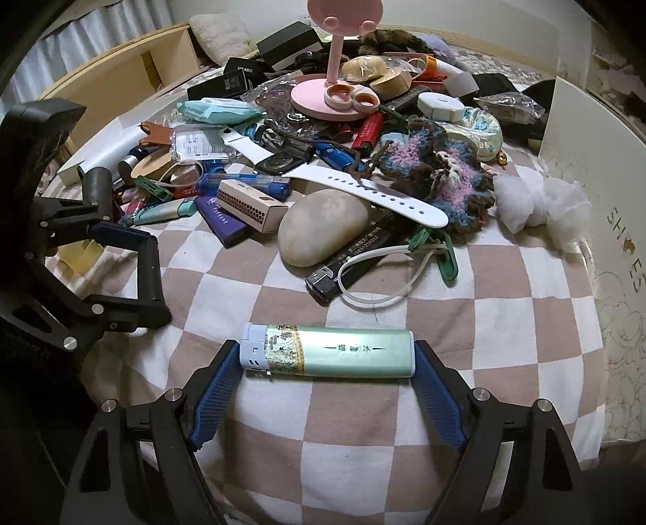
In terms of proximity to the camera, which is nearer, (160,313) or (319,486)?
(319,486)

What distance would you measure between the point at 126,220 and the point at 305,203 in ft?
0.652

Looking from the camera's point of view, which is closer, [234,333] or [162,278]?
[234,333]

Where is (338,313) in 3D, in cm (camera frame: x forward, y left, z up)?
(11.8, -0.6, -1.7)

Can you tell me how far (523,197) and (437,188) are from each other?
0.060 meters

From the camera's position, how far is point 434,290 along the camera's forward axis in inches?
4.58

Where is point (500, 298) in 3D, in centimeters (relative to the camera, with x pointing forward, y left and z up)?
(10.7, -9.1, -1.1)

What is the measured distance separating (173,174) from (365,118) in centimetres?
20.8

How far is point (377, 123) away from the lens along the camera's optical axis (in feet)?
0.675

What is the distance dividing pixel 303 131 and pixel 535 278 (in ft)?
0.771

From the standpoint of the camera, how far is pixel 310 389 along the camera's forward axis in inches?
3.89

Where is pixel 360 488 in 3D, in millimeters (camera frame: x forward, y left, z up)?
(75, -14, -87)

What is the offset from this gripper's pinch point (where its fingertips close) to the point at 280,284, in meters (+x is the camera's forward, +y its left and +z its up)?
(0.002, 0.025, 0.033)

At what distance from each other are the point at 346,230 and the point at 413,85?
26.2cm

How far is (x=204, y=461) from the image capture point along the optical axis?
0.083 meters

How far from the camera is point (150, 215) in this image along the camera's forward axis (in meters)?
0.184

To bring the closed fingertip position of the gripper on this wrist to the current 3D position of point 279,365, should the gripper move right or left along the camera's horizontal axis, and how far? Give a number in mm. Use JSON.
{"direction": "left", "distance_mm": 20}

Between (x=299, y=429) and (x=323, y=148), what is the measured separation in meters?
0.211

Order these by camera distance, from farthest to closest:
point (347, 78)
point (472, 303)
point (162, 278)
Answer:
point (347, 78)
point (162, 278)
point (472, 303)

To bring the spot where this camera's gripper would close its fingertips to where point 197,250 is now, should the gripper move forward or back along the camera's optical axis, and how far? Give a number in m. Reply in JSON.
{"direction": "forward", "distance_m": 0.024}

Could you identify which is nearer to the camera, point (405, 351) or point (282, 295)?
point (405, 351)

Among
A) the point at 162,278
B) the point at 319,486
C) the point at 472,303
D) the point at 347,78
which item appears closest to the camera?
the point at 319,486

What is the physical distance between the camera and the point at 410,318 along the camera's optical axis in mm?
111

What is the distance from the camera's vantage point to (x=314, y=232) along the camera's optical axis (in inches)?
5.05

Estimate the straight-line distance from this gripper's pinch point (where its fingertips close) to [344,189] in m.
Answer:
0.092

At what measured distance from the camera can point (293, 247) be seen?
13.0cm

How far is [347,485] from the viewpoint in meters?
0.076
